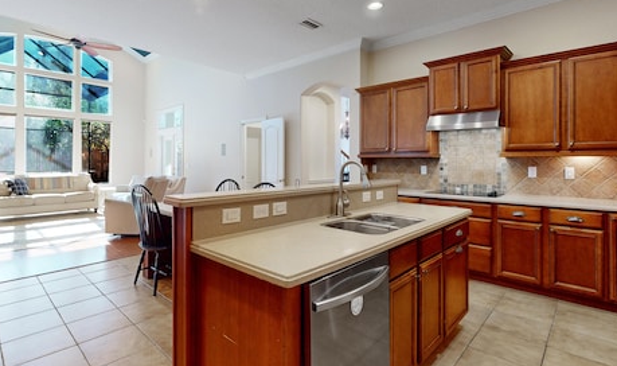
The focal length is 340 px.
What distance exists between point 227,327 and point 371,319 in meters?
0.63

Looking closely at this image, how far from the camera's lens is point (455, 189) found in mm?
4397

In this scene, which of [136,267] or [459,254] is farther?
[136,267]

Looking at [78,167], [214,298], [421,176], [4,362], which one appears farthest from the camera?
[78,167]

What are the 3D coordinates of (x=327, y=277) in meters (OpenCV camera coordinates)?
(0.07, 0.36, 1.36)

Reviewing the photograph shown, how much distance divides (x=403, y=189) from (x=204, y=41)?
11.7 ft

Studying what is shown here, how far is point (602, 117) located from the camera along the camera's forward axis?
3.35 m

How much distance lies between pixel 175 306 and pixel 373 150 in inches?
146

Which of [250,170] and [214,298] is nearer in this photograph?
[214,298]

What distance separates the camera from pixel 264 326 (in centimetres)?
131

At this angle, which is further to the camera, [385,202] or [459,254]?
[385,202]

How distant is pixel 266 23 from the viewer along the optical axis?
424 centimetres

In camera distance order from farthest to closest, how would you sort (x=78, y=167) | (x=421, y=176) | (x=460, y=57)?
(x=78, y=167) > (x=421, y=176) > (x=460, y=57)

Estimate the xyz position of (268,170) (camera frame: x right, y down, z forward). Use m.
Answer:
(-0.77, -0.25, 6.22)

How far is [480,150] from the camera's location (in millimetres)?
4253

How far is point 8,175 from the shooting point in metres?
7.57

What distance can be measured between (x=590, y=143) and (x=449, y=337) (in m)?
2.34

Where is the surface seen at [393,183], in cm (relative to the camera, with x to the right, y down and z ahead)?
(76, 0, 321)

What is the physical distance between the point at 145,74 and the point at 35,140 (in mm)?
3536

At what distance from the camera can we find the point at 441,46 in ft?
14.7

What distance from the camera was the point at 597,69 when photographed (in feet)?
11.0

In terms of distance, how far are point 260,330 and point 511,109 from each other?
12.1ft

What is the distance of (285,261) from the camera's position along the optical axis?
1.35m
